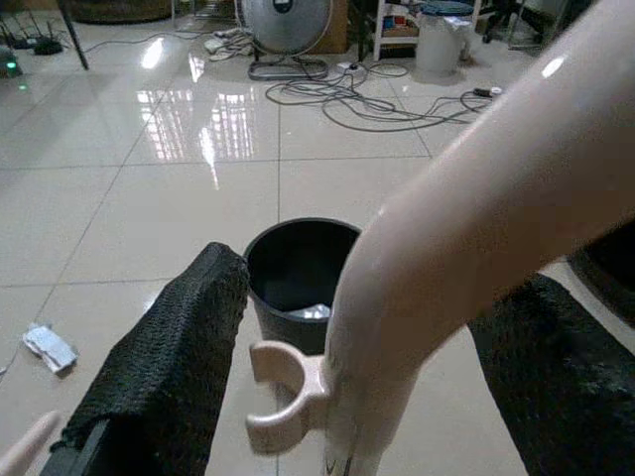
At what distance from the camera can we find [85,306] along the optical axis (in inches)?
35.18

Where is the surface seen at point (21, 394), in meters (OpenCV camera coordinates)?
(-0.552, 0.294, 0.752)

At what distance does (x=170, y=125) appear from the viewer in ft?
5.016

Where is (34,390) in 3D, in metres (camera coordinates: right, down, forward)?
(-0.533, 0.289, 0.758)

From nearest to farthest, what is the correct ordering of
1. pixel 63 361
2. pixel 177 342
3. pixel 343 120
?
pixel 177 342 → pixel 63 361 → pixel 343 120

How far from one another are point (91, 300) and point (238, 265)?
3.155 ft

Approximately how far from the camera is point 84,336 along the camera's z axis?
33.00 inches

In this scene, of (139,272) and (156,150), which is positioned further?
(156,150)

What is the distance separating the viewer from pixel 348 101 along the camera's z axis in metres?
1.685

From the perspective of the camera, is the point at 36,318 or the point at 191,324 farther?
the point at 36,318

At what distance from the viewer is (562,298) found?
7.3 cm

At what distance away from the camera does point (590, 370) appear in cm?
6.0

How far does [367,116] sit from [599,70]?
1550 millimetres

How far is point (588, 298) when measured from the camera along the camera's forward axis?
0.908m

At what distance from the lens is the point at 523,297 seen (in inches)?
2.98

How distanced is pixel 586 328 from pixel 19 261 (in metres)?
1.228

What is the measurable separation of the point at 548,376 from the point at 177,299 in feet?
0.211

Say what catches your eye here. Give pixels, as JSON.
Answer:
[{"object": "pale handle", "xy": [466, 218]}]
